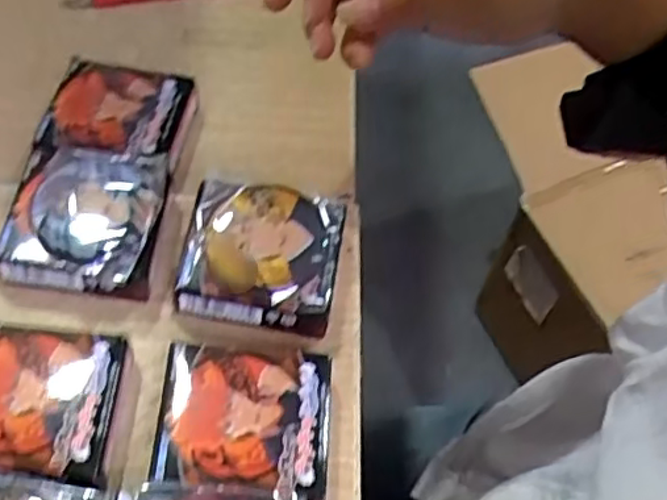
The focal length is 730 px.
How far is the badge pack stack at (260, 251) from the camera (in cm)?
34.4
